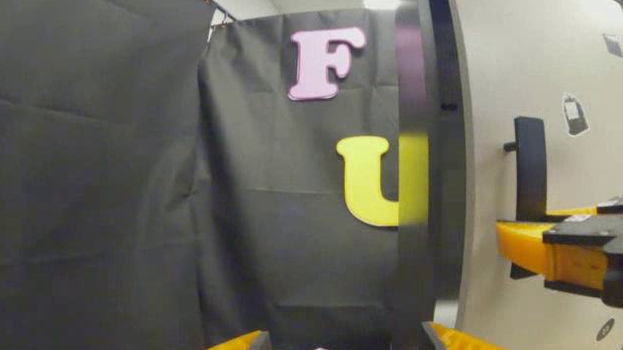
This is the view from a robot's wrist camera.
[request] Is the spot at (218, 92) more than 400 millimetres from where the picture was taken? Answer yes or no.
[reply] yes
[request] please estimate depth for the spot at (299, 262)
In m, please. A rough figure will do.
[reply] 0.88 metres
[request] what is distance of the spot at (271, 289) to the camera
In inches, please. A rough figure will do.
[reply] 35 inches
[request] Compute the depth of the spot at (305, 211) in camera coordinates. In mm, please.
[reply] 911 millimetres
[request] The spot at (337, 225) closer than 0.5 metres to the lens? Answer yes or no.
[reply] no
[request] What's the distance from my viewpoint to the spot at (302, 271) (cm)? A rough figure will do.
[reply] 88 centimetres
